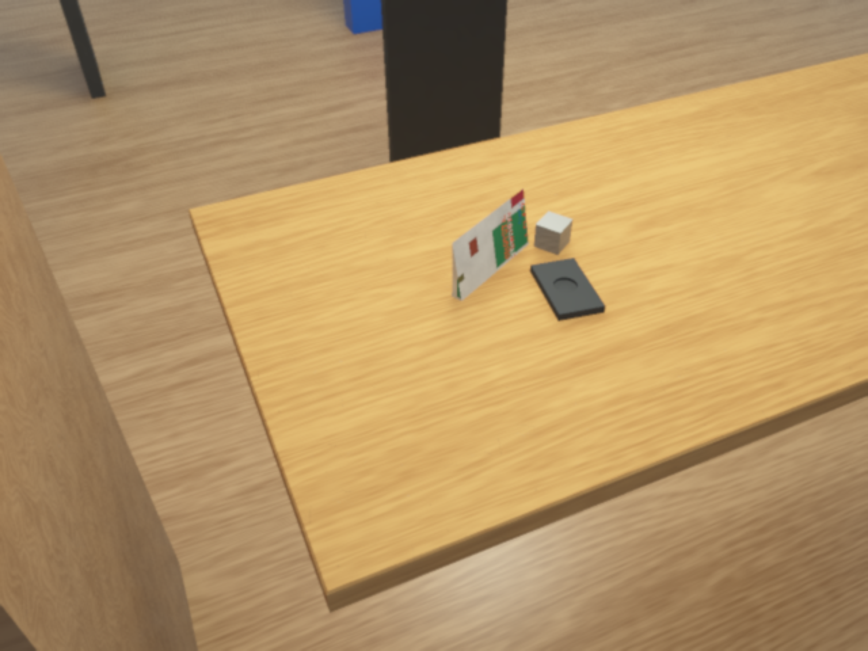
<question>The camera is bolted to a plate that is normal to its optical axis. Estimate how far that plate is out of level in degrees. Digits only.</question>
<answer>48</answer>
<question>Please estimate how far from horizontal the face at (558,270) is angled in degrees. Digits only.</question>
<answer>1</answer>
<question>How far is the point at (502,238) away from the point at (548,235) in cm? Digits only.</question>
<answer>5.7</answer>
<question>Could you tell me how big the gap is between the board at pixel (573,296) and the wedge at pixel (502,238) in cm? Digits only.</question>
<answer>2.9</answer>
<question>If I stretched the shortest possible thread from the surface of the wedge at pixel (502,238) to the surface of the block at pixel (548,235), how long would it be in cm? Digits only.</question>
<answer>0.7</answer>
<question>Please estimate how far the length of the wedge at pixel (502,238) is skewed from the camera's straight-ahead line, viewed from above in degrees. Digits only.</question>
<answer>39</answer>
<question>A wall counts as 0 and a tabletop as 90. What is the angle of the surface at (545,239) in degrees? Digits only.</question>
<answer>0</answer>
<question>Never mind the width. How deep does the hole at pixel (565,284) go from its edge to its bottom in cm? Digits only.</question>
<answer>0.3</answer>
